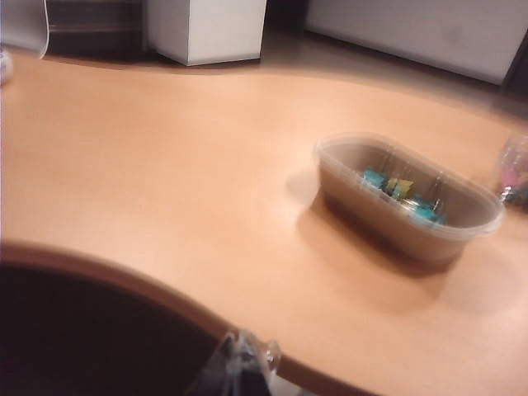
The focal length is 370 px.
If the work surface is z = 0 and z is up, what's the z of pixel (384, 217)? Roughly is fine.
~33 millimeters.
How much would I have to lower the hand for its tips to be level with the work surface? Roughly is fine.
~128 millimeters.
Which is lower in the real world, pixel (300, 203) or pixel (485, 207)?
Pixel (300, 203).
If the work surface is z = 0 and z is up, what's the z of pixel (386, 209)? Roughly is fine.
~44 millimeters.
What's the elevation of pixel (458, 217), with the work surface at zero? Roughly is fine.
~22 millimeters.
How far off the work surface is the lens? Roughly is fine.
~212 millimeters.
